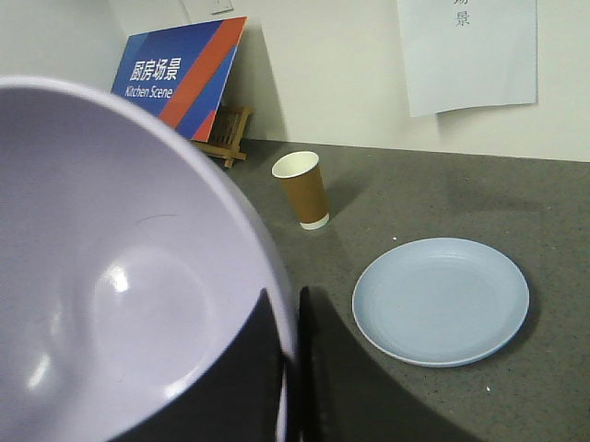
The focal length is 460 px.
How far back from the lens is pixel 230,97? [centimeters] 129 centimeters
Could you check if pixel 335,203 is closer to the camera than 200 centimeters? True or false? true
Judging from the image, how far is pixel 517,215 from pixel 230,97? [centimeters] 84 centimeters
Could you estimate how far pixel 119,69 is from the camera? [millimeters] 1399 millimeters
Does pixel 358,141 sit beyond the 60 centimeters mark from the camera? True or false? true
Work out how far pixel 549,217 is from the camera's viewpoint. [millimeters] 699 millimeters
